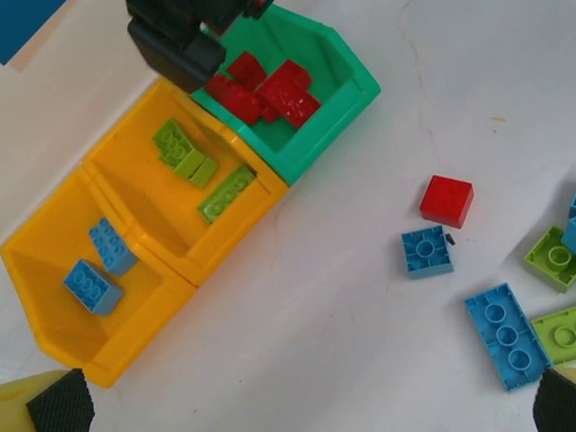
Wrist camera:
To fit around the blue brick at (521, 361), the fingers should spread 0.031 m.
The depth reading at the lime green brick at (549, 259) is 0.297 m.
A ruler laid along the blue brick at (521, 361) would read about 0.062 m.
